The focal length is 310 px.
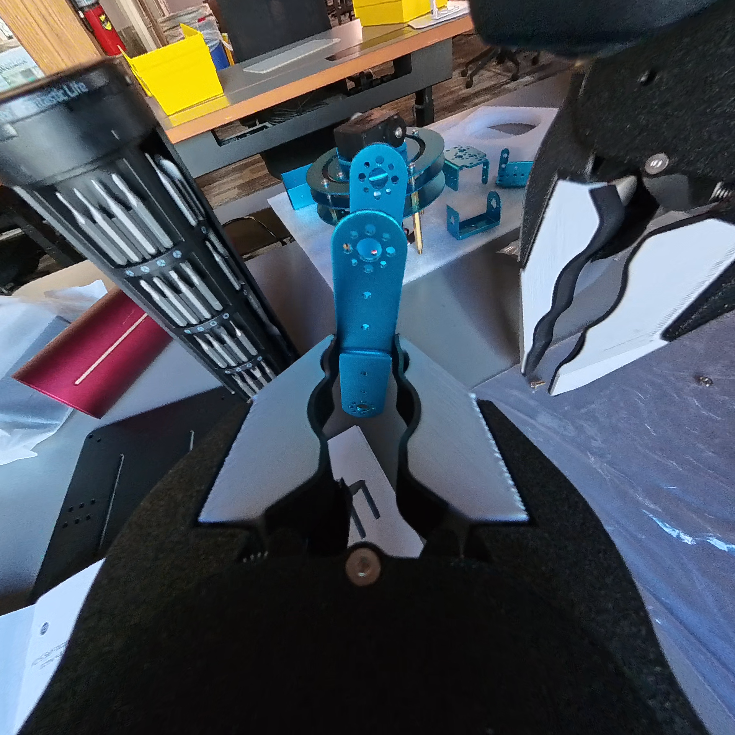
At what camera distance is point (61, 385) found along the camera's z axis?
21.8 cm

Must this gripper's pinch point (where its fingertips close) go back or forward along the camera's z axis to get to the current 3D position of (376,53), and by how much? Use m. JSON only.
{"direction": "forward", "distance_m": 0.712}

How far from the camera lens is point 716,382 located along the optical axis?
175 mm

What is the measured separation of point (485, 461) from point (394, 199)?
0.381 ft

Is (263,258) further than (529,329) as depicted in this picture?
Yes

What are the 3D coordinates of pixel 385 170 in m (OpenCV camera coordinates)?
(0.007, -0.082, 0.128)

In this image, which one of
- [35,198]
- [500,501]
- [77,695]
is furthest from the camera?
[35,198]

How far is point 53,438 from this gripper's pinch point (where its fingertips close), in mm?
288

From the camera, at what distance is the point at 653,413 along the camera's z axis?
172 millimetres

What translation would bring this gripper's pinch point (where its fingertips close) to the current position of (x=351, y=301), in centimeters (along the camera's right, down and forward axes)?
(-0.6, -1.0, -3.7)

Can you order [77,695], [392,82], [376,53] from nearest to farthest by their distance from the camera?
1. [77,695]
2. [376,53]
3. [392,82]

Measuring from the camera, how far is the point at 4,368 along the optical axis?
23.9 centimetres

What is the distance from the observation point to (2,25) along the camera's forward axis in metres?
1.669

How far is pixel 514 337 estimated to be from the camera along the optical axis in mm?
221

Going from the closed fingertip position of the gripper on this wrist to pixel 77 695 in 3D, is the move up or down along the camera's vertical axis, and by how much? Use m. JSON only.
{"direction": "down", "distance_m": 0.059}

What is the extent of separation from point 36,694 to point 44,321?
0.861 ft

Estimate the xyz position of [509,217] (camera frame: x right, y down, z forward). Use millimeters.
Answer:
(138, -146, 300)

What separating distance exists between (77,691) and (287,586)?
0.095ft

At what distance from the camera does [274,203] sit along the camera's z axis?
1.399 ft

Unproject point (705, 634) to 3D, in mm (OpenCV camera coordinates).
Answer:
(133, 105, 121)

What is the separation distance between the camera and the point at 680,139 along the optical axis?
0.094 m

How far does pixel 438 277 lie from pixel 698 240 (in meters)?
0.183

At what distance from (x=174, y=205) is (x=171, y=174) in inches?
0.55

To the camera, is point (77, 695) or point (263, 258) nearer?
point (77, 695)

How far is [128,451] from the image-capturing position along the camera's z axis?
0.229m

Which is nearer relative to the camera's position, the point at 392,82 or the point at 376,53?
the point at 376,53

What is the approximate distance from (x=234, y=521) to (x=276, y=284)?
288 millimetres
